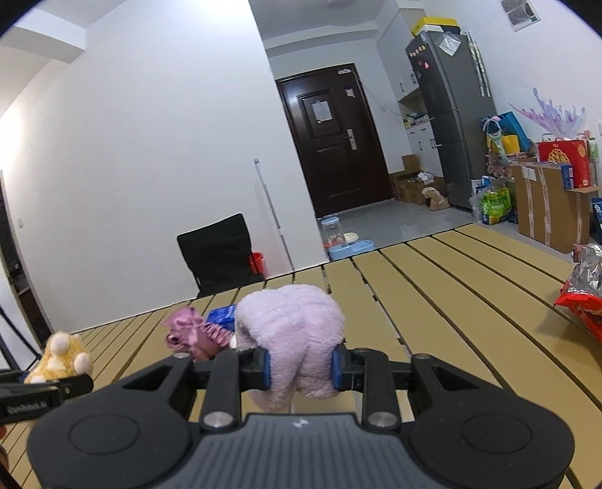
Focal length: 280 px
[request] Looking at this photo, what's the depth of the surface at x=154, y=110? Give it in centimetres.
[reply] 144.9 centimetres
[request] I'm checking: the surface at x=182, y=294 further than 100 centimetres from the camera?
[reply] yep
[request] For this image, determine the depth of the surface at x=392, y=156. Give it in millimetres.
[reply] 3696 millimetres
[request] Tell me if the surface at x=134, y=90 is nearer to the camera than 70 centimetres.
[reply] nope
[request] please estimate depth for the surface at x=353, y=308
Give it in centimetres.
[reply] 36.8 centimetres
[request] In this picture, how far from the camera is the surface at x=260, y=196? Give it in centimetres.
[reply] 167.3 centimetres
